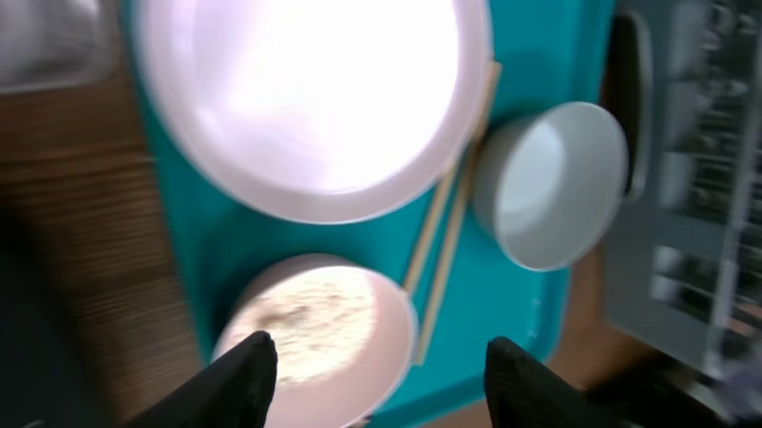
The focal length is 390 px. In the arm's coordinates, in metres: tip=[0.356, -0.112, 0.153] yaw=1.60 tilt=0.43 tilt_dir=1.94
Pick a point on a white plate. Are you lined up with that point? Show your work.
White plate: pixel (318, 94)
Spot straight below the gripper: (279, 201)
Offset right in the image ≈ 0.028 m
Offset up in the image ≈ 0.058 m
Image right, in the arm's axes = (cos(yaw), sin(yaw)) = (cos(1.60), sin(1.60)) = (-0.029, 1.000)
Image up, in the arm's axes = (-sin(yaw), cos(yaw)) = (-1.000, -0.029)
Move = offset right × image right + offset up × image up = 0.028 × (-0.029, 1.000) + 0.058 × (-1.000, -0.029) = (-0.059, 0.026) m
Goal = tip + move = (0.356, -0.112) + (-0.059, 0.026) = (0.297, -0.086) m
Distance to move = √((-0.059)² + 0.026²) = 0.064 m
Lined up (within 0.02 m)? 0.064 ≥ 0.02, so no
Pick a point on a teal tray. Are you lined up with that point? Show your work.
Teal tray: pixel (504, 299)
Spot straight below the gripper: (279, 201)
Offset right in the image ≈ 0.193 m
Offset up in the image ≈ -0.116 m
Image right, in the arm's axes = (cos(yaw), sin(yaw)) = (cos(1.60), sin(1.60)) = (-0.029, 1.000)
Image up, in the arm's axes = (-sin(yaw), cos(yaw)) = (-1.000, -0.029)
Move = offset right × image right + offset up × image up = 0.193 × (-0.029, 1.000) + (-0.116) × (-1.000, -0.029) = (0.110, 0.196) m
Goal = tip + move = (0.356, -0.112) + (0.110, 0.196) = (0.466, 0.084) m
Distance to move = √(0.110² + 0.196²) = 0.225 m
Lined up (within 0.02 m)? 0.225 ≥ 0.02, so no
